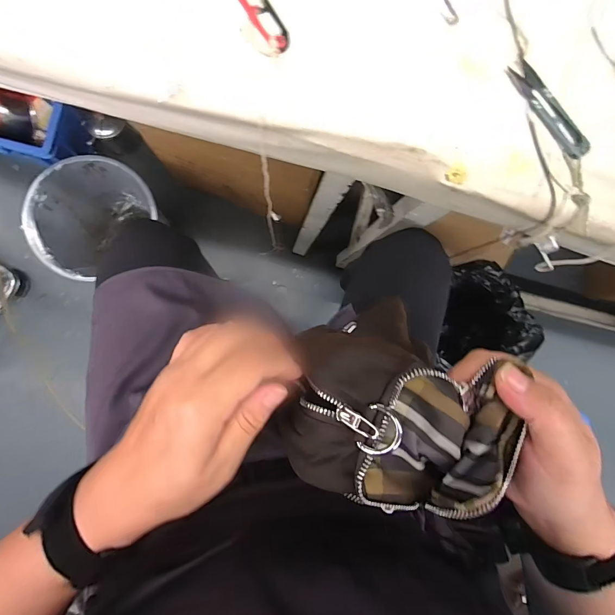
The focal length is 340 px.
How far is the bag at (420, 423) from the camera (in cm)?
20.5
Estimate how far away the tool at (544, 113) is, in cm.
30.3
